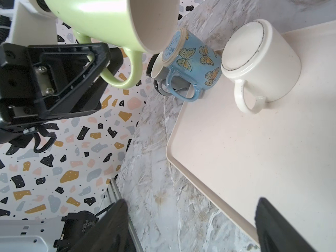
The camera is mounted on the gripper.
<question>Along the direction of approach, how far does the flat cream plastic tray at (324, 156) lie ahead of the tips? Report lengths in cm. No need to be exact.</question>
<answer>8 cm</answer>
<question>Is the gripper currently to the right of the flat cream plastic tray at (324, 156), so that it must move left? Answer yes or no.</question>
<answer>no</answer>
